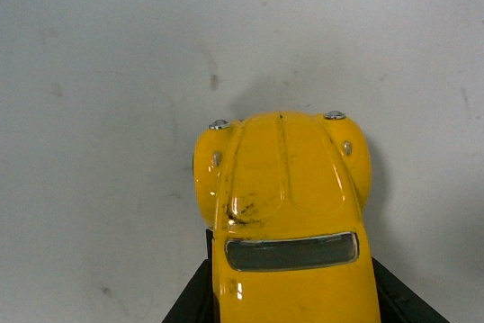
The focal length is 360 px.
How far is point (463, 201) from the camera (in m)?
0.113
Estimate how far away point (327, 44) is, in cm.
11.8
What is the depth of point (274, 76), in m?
0.117
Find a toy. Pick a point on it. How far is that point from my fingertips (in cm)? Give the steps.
Where the fingertips would meet: pixel (273, 267), depth ≈ 10.0 cm
Toy: pixel (290, 264), depth ≈ 7.8 cm
Ahead = object depth − fingertip depth = 7.8 − 10.0 = -2.2 cm
Right of the fingertips ≈ 0.2 cm
Down from the fingertips ≈ -0.6 cm
Distance = √(ahead² + right² + down²) = √((-2.2)² + 0.2² + (-0.6)²) = 2.3 cm
